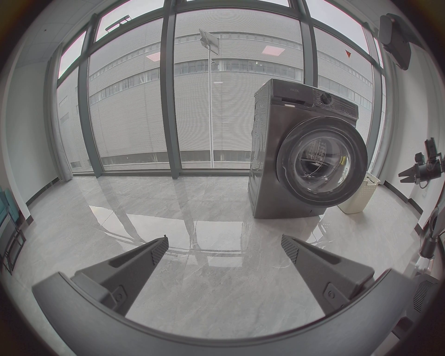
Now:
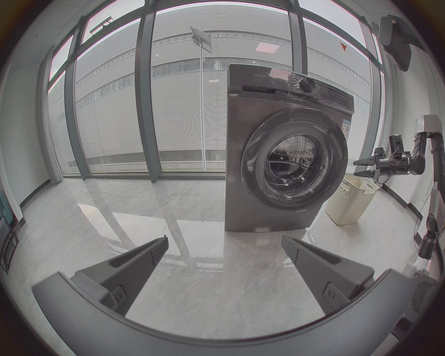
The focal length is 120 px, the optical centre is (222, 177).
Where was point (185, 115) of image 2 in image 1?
[208, 115]
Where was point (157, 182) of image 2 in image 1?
[179, 179]
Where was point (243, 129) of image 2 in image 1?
[280, 131]
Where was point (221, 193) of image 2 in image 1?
[243, 187]
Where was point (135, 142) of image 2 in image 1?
[156, 139]
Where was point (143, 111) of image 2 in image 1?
[168, 110]
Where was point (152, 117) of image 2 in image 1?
[175, 116]
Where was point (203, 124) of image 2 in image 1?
[225, 124]
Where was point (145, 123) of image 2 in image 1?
[169, 122]
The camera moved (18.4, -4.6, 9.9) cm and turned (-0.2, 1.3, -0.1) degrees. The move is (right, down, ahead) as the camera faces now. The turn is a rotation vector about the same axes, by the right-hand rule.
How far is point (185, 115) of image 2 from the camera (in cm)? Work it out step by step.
Same point in image 1: (208, 115)
Lens distortion: too large to triangulate
Depth ≈ 105.3 cm
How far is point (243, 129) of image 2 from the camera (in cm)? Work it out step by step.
Same point in image 1: (280, 131)
Lens distortion: too large to triangulate
Depth ≈ 42.0 cm
